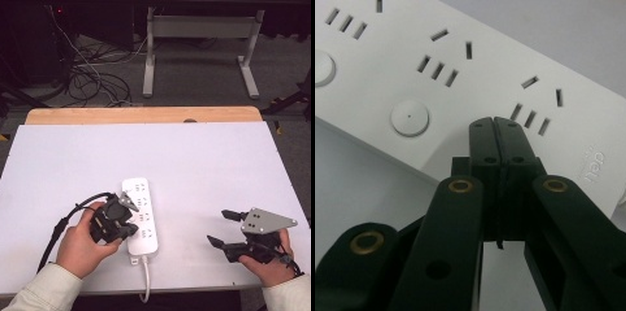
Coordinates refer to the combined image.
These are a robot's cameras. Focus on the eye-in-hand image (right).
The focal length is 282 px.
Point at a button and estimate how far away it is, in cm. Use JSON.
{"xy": [410, 118], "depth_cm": 10.8}
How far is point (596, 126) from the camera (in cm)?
11.5
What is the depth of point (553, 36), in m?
0.154
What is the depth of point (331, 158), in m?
0.135
